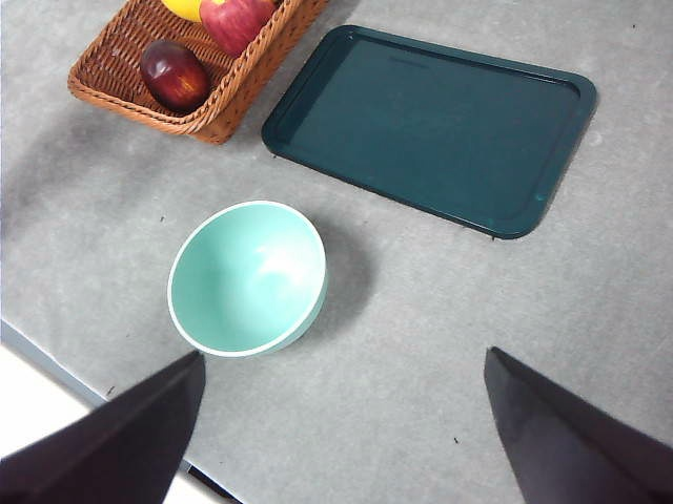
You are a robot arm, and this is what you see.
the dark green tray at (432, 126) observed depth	16in
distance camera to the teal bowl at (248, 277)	16in
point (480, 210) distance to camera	15in
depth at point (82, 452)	3in
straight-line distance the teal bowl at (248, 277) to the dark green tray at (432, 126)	8in
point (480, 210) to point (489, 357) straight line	11in
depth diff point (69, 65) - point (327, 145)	6in
